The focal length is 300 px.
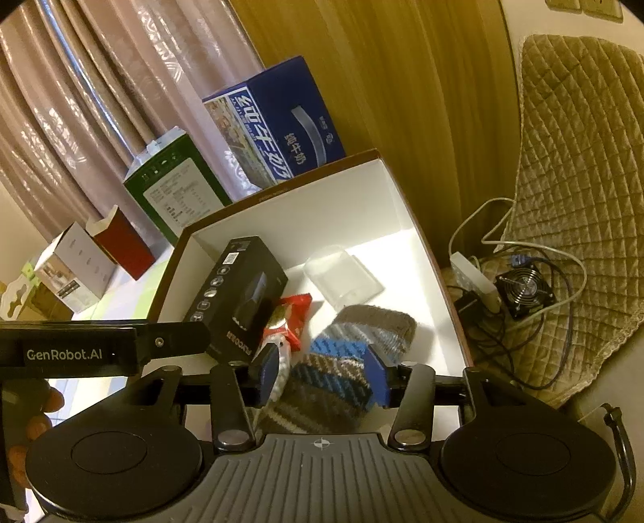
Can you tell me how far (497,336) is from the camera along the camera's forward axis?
0.529 m

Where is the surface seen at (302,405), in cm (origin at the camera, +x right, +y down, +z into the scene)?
(-1.4, 9.5, 21.3)

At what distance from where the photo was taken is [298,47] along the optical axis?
1.317 feet

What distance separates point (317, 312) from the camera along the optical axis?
1.069 feet

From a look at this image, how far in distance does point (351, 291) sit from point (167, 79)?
4.299 feet

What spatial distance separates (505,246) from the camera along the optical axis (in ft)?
2.121

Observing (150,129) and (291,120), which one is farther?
(150,129)

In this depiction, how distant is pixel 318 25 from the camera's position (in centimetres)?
37.6

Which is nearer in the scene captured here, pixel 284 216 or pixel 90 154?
pixel 284 216

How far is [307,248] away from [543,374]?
1.625 feet

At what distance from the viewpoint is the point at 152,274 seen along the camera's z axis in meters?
0.558

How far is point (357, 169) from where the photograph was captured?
0.962 feet

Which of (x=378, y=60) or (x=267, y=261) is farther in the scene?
(x=378, y=60)

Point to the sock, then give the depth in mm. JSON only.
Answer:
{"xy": [342, 357], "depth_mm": 226}

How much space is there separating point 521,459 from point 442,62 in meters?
0.626

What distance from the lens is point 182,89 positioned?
39.84 inches

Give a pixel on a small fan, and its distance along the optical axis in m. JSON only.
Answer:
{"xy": [523, 288], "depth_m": 0.539}

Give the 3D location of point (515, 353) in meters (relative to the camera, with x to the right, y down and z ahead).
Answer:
(0.383, 0.146, 0.491)

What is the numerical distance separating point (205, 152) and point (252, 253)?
119.2 cm
